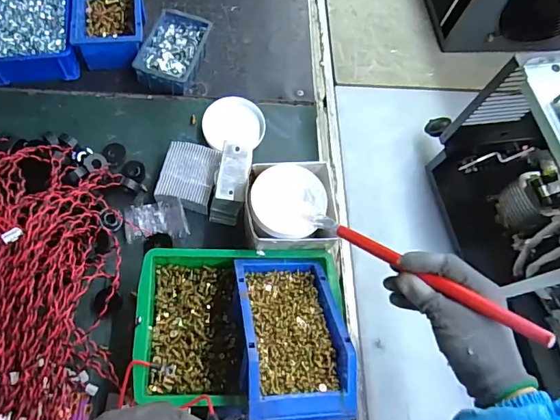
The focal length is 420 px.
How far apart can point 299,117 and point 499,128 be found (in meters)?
0.29

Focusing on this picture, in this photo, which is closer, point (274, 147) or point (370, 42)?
point (274, 147)

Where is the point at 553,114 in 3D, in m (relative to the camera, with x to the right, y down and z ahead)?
(0.290, -0.103, 0.482)

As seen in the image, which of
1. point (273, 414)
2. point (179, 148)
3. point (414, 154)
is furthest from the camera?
point (414, 154)

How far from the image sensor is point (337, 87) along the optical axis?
0.77 m

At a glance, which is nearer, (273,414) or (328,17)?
(273,414)

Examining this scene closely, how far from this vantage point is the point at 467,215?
69.3cm

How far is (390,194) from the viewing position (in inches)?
27.65

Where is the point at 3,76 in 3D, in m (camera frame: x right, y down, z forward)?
(-0.451, -0.218, 0.631)

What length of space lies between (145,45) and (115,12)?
0.10m

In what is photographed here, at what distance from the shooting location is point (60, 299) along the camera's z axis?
467 millimetres

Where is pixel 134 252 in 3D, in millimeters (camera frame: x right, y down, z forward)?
(-210, 61, 584)

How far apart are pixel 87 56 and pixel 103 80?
0.04 m

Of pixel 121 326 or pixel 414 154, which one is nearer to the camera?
pixel 121 326

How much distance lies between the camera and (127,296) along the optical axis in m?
0.56

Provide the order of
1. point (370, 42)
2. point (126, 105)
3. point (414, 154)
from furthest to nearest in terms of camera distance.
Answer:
point (370, 42), point (414, 154), point (126, 105)

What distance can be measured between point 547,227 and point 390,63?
39.2 centimetres

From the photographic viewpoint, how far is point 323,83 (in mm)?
764

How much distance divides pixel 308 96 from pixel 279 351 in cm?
44.3

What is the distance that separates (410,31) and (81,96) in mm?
622

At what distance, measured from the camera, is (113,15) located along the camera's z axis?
0.70 meters

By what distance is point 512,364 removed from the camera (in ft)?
1.23

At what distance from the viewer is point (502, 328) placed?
1.242ft
